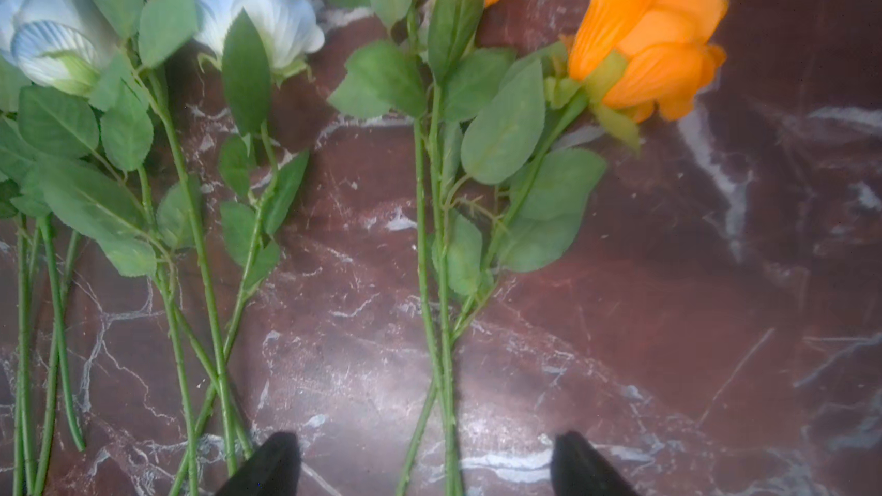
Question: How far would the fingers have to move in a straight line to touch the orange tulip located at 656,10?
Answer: 7.2 in

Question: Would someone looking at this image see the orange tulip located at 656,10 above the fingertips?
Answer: yes

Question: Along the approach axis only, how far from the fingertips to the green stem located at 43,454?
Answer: 5.3 in

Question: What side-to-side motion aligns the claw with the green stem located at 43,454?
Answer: 13.3 in to the left

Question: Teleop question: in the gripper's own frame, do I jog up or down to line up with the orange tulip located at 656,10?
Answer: up

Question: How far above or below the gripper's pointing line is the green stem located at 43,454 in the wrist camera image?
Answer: 7.9 in down

